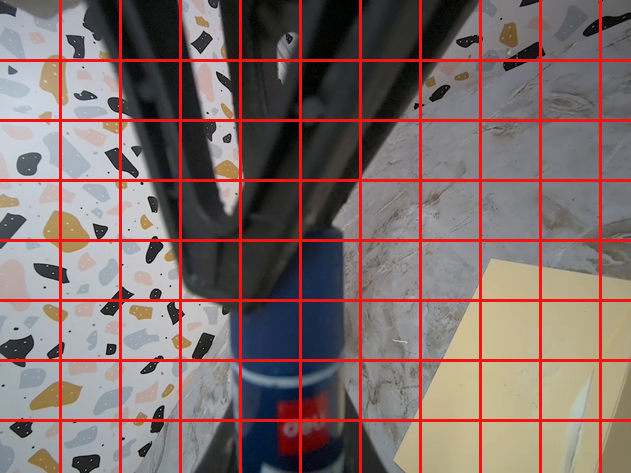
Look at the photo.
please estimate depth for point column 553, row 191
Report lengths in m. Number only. 0.314
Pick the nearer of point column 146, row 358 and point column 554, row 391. point column 554, row 391
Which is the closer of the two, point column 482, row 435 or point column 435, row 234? point column 482, row 435
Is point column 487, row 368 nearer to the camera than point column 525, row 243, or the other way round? point column 487, row 368
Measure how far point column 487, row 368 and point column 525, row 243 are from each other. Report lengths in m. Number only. 0.133
